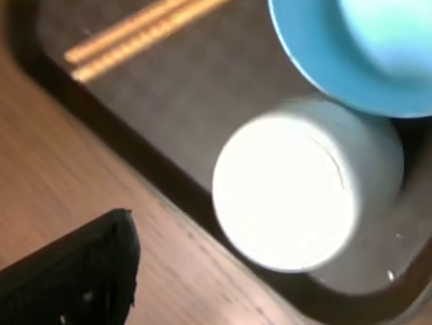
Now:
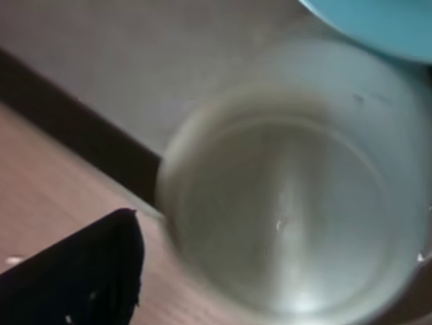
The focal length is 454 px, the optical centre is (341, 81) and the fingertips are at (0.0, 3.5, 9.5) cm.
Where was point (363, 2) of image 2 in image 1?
[343, 78]
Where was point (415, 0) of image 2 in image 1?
[383, 80]
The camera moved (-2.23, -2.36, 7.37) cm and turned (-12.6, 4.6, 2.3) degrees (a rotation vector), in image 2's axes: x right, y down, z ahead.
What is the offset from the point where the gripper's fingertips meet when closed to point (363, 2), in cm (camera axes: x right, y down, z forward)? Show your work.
In image 1: (343, 78)
Lens distortion: small
With the camera's turn undone = (343, 78) rotated by (12.6, -4.6, -2.3) degrees = (304, -23)
Shift in x = 304 - 363 = -59 px
Pixels from centre = 304 - 341 = -37 px
Depth = (focal length × move right - pixels from centre × move ahead) / shift = (454 × (-2.23) - (-37) × 7.37) / (-59) = (-1012.42 - (-272.69)) / (-59) = -739.73 / (-59) = 12.5 cm
Right of the camera = (x - centre x) × depth / focal length = (363 - 341) × 12.5 / 454 = 0.6 cm
Down from the camera = (y - centre y) × depth / focal length = (2 - 81) × 12.5 / 454 = -2.2 cm
From the fingertips = (right, down, depth) - fingertips = (0.6, -2.2, 12.5) - (0.0, 3.5, 9.5) = (0.6, -5.7, 3.0) cm
Would the fingertips close on that exact spot? no
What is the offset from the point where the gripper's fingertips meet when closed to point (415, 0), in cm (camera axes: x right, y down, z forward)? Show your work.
In image 1: (383, 80)
Lens distortion: small
With the camera's turn undone = (383, 80) rotated by (12.6, -4.6, -2.3) degrees = (345, -22)
Shift in x = 345 - 415 = -70 px
Pixels from centre = 345 - 341 = 4 px
Depth = (focal length × move right - pixels from centre × move ahead) / shift = (454 × (-2.23) - 4 × 7.37) / (-70) = (-1012.42 - 29.48) / (-70) = -1041.9 / (-70) = 14.9 cm
Right of the camera = (x - centre x) × depth / focal length = (415 - 341) × 14.9 / 454 = 2.4 cm
Down from the camera = (y - centre y) × depth / focal length = (0 - 81) × 14.9 / 454 = -2.7 cm
From the fingertips = (right, down, depth) - fingertips = (2.4, -2.7, 14.9) - (0.0, 3.5, 9.5) = (2.4, -6.2, 5.4) cm
Would the fingertips close on that exact spot? no
